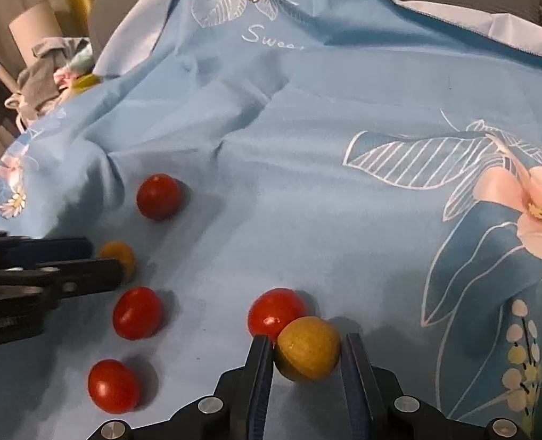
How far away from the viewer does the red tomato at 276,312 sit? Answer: 13.6cm
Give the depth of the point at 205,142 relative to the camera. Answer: 21.7cm
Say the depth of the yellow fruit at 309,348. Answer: 10.8cm
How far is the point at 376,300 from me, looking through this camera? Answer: 15.1cm
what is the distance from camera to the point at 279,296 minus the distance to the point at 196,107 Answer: -12.4cm
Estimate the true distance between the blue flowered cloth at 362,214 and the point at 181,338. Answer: 12.1cm
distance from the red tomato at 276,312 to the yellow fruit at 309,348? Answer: 3.1cm
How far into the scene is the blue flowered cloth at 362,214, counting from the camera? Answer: 18.1cm
